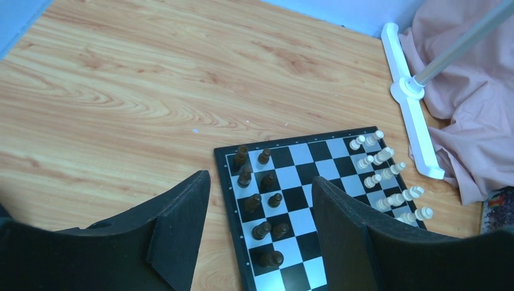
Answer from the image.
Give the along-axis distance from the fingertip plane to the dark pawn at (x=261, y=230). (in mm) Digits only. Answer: 39
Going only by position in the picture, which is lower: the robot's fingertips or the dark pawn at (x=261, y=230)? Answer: the dark pawn at (x=261, y=230)
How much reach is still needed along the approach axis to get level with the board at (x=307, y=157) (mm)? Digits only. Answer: 161
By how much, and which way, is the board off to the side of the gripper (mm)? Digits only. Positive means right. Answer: +66
